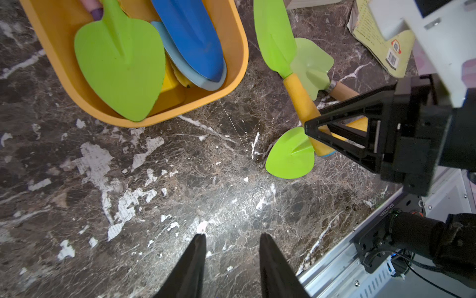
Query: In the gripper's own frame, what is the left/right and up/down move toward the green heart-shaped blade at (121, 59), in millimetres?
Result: Aligning the claw with the green heart-shaped blade at (121, 59) in the gripper's own frame takes 101 millimetres to the left and 87 millimetres up.
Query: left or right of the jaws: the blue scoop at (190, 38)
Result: Hmm, left.
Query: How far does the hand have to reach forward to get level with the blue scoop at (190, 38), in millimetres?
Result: Around 149 millimetres to go.
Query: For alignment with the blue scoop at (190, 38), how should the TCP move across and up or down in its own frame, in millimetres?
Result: To center the blue scoop at (190, 38) on the tool axis, the gripper moves 46 millimetres to the left and 105 millimetres up.
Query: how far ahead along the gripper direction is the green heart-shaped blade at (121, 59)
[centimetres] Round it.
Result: Roughly 11 centimetres ahead of the tips.
